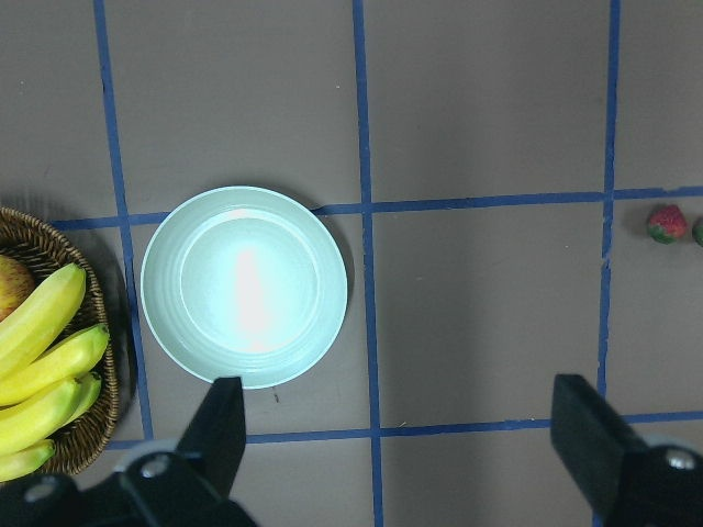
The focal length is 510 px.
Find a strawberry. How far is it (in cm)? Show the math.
Pixel: (667, 225)
Endpoints: (658, 209), (674, 240)
Size in the image = √((674 - 658)² + (240 - 209)²) = 35 px
Actual size ≈ 3.4 cm
Distance from the camera = focal length × actual size / size in the image = 510 × 3.4 / 35 = 49.5 cm
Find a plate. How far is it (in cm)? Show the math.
Pixel: (245, 275)
Endpoints: (141, 287), (346, 287)
Size in the image = 346 - 141 = 205 px
Actual size ≈ 19.4 cm
Distance from the camera = focal length × actual size / size in the image = 510 × 19.4 / 205 = 48.3 cm
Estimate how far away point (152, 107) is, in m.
0.48
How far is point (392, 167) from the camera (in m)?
0.50
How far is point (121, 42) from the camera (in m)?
0.47
